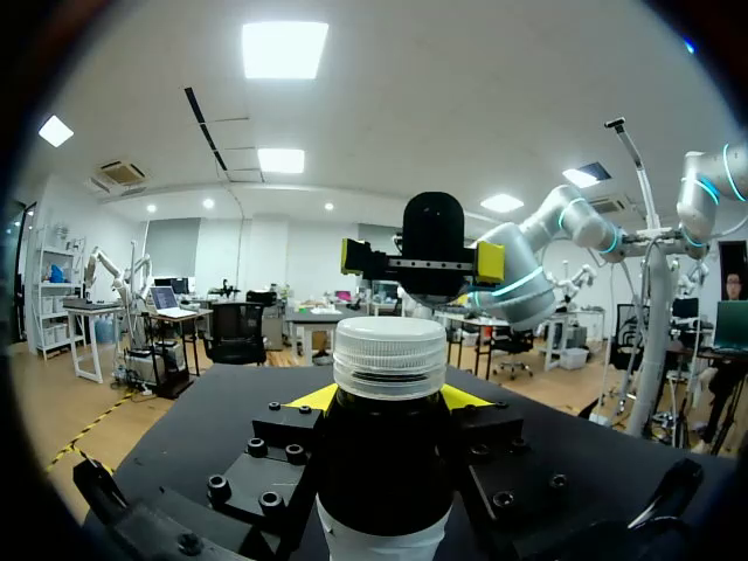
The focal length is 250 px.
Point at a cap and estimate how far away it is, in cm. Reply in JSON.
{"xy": [390, 359], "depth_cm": 8.2}
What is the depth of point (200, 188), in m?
2.219
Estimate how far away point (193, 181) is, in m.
2.105
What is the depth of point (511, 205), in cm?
308.7
